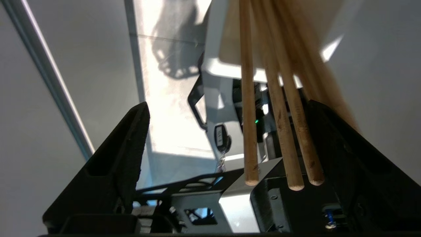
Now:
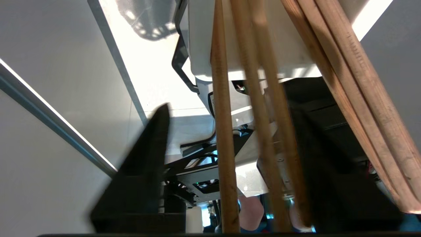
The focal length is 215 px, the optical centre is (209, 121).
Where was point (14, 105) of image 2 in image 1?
[49, 99]
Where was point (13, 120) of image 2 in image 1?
[44, 111]
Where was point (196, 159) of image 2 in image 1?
[193, 183]
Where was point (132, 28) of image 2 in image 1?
[159, 66]
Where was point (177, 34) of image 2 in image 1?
[197, 76]
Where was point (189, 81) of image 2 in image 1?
[199, 119]
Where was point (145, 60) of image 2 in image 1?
[164, 95]
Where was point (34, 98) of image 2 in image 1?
[65, 99]
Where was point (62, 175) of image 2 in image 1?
[64, 175]
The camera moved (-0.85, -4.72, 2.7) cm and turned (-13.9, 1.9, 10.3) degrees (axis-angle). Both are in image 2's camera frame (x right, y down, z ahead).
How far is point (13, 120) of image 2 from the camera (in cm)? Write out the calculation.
Same point in image 1: (44, 111)
Lens distortion: small
Without the rotation = (44, 111) rotated by (13.9, -1.9, -10.3) degrees = (24, 89)
Shift in y = 89 - 120 = -31 px
Pixels from centre = 89 - 121 = -32 px
Depth = (focal length × move down - pixels from centre × move ahead) / shift = (215 × (-4.72) - (-32) × 2.7) / (-31) = (-1014.8 - (-86.4)) / (-31) = -928.4 / (-31) = 29.9 cm
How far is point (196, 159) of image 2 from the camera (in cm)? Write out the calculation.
Same point in image 1: (193, 183)
Lens distortion: small
Without the rotation = (193, 183) rotated by (13.9, -1.9, -10.3) degrees = (193, 132)
Shift in y = 132 - 159 = -27 px
Pixels from centre = 132 - 121 = 11 px
Depth = (focal length × move down - pixels from centre × move ahead) / shift = (215 × (-4.72) - 11 × 2.7) / (-27) = (-1014.8 - 29.7) / (-27) = -1044.5 / (-27) = 38.7 cm
